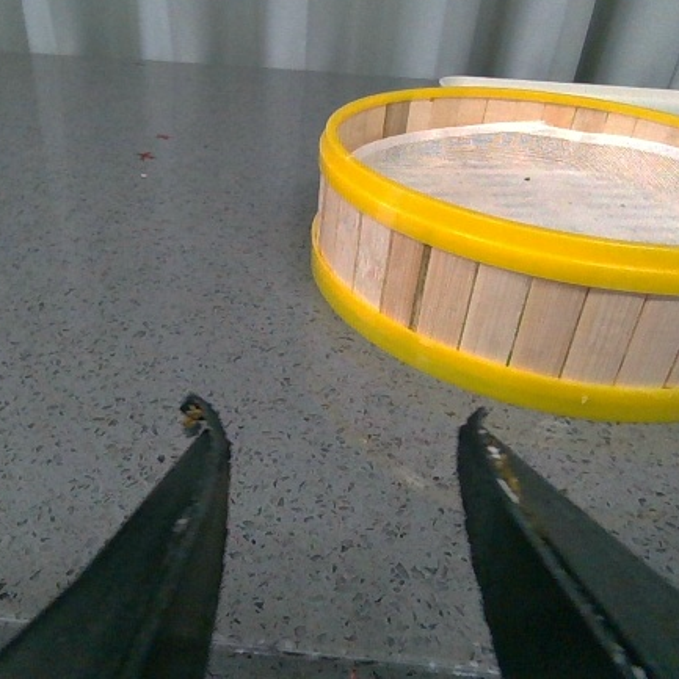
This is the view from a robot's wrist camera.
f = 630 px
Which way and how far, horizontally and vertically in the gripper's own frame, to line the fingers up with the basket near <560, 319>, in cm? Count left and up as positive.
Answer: (-8.4, -3.6)
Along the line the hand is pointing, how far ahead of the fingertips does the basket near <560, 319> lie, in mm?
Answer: 100
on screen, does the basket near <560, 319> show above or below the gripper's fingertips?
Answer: above
